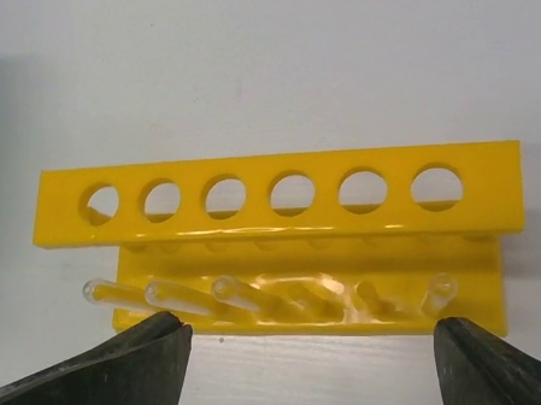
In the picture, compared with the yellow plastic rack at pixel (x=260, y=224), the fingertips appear lower.
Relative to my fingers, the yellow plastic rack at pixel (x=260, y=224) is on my left.
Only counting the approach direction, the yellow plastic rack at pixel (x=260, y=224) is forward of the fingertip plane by 8 centimetres.
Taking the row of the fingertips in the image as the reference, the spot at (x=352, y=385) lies below it.
